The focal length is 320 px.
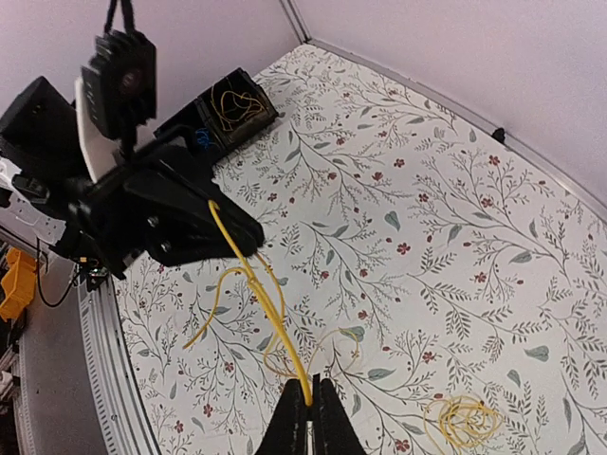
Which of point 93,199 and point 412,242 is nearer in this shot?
point 93,199

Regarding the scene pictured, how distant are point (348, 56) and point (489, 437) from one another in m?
0.755

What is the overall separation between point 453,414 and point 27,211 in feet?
2.318

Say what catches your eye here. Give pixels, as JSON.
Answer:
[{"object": "yellow cable", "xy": [261, 295]}]

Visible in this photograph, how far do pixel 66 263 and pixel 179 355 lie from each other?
0.539 metres

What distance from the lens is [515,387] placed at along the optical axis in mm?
271

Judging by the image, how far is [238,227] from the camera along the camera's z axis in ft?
0.533

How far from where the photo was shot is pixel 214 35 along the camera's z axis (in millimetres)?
703

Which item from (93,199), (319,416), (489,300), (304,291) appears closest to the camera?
(319,416)

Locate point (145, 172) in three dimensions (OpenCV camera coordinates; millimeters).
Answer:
(-91, -30, 167)

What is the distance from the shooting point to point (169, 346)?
46.8 centimetres

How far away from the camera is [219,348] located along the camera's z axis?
434mm

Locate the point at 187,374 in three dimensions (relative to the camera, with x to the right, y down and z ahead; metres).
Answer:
(-0.177, 0.226, 0.431)

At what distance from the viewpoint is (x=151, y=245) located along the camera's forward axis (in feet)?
0.615

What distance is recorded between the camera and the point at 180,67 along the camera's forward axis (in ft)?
2.345

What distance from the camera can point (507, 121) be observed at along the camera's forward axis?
421mm

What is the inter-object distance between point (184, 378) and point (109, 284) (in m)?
0.311

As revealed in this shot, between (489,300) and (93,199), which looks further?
(489,300)
